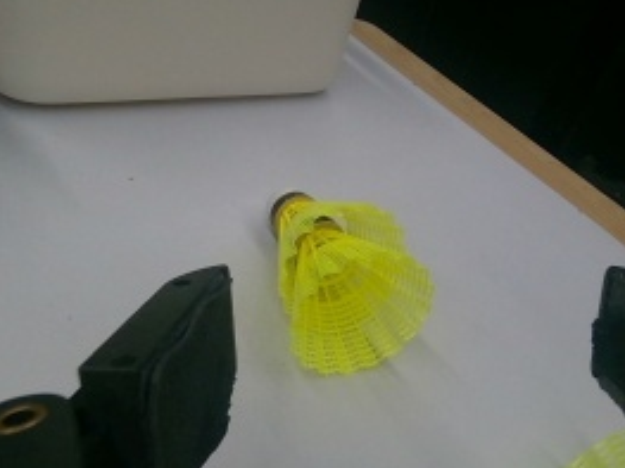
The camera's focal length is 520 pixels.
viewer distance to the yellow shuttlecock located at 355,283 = 24.8 cm
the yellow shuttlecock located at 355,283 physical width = 6.3 cm
